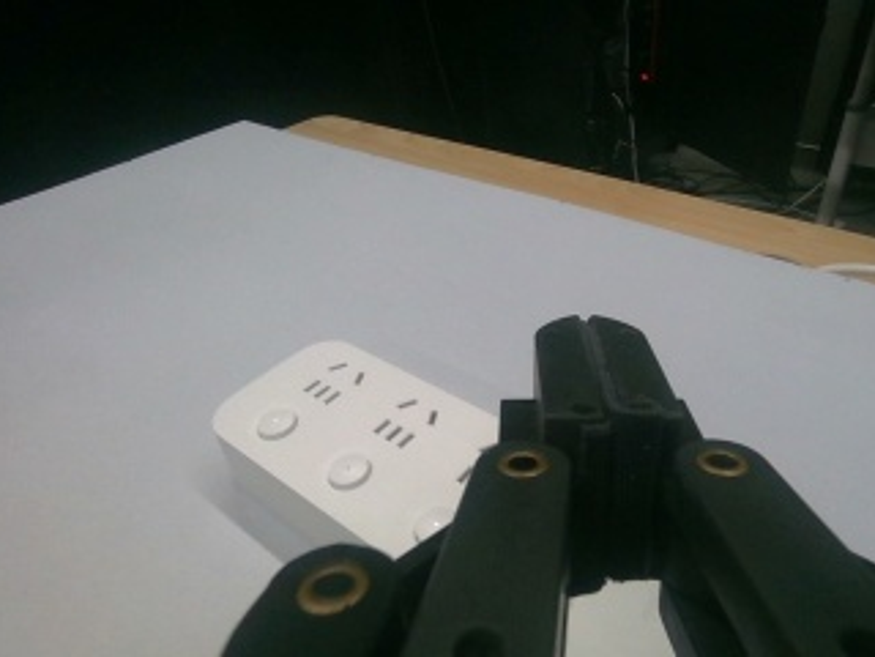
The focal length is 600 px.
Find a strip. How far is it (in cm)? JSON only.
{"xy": [337, 439], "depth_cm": 22.8}
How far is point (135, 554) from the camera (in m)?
0.23
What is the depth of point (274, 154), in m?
0.56
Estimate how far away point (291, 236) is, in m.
0.43
